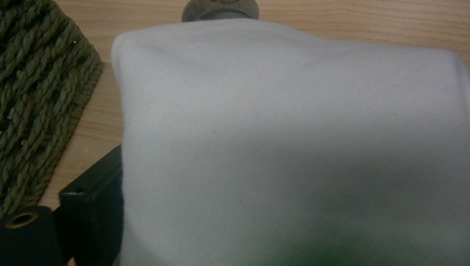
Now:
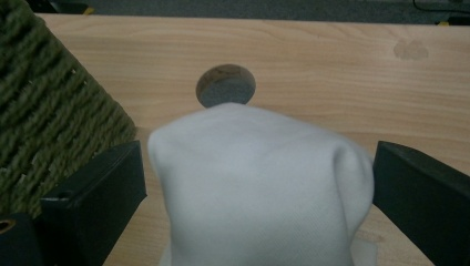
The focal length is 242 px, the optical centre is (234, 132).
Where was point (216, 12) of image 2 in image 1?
out of view
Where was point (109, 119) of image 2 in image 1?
[57, 39]
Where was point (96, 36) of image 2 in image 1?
out of view
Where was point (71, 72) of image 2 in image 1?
out of view
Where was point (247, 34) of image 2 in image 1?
out of view
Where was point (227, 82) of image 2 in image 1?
[223, 11]
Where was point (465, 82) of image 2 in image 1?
out of view
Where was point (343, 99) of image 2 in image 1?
[371, 32]
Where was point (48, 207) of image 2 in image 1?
on the gripper
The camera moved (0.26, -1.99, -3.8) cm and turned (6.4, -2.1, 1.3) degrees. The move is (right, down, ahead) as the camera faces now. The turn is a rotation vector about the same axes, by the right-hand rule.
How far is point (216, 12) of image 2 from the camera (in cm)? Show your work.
In image 1: out of view, so can't triangulate
Estimated depth ≈ 118.9 cm
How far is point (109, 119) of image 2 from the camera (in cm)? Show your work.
In image 1: (57, 39)
Lens distortion: small
Without the rotation = (57, 39) rotated by (-6.4, 2.1, -1.3) degrees = (74, 74)
Disparity in y = 74 - 119 = -45 px
Pixels from centre = 74 - 132 = -58 px
Depth = (focal length × move down - pixels from centre × move ahead) / disparity = (242 × (-1.99) - (-58) × (-3.8)) / (-45) = (-481.58 - 220.4) / (-45) = -701.98 / (-45) = 15.6 cm
